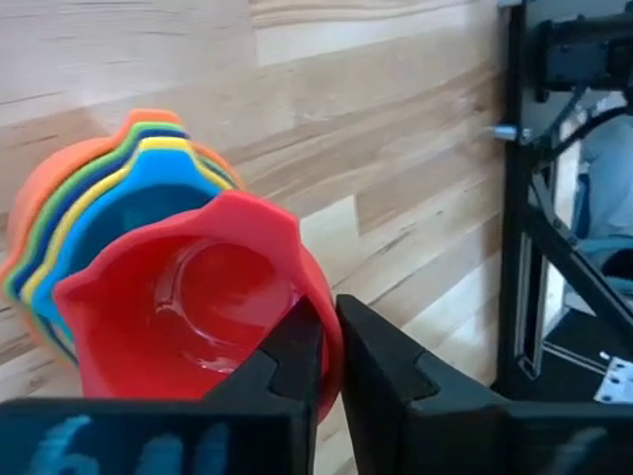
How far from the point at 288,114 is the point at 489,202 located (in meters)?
0.261

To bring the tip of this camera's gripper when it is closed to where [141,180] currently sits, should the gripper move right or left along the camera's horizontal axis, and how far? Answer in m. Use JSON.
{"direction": "left", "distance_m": 0.056}

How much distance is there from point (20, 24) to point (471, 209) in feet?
1.165

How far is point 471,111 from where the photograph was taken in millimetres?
360

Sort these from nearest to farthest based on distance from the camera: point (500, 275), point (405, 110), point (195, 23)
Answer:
1. point (195, 23)
2. point (405, 110)
3. point (500, 275)

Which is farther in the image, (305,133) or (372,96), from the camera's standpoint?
(372,96)

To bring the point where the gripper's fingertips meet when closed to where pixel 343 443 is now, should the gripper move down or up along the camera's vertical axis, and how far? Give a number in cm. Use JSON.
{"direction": "down", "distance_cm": 14.8}

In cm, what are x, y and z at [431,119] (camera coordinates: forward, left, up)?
(32.5, -8.6, 8.8)

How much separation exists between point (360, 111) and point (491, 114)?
168mm

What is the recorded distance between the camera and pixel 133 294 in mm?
114

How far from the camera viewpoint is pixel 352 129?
272mm

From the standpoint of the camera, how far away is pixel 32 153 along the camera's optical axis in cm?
15.7

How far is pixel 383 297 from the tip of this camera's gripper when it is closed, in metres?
0.232

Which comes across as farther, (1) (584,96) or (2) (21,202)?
(1) (584,96)

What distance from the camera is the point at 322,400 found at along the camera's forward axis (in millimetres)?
89

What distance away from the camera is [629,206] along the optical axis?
1651 mm

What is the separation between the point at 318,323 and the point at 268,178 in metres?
0.160

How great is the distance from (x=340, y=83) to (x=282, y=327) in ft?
0.671

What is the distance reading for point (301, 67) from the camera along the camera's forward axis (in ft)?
0.766

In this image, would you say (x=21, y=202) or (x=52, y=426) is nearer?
(x=52, y=426)

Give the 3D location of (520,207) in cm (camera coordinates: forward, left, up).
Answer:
(43.1, -20.0, 2.9)

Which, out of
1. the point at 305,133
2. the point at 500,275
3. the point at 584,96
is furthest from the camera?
the point at 500,275

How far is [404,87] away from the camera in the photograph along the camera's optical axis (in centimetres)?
29.5

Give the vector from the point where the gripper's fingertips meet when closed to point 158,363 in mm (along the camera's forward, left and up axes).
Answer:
(7, 48, -15)

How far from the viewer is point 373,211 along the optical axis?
304 millimetres

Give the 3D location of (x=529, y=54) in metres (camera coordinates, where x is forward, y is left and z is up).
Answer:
(0.359, -0.174, 0.150)

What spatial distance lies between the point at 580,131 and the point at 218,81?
1.103 ft
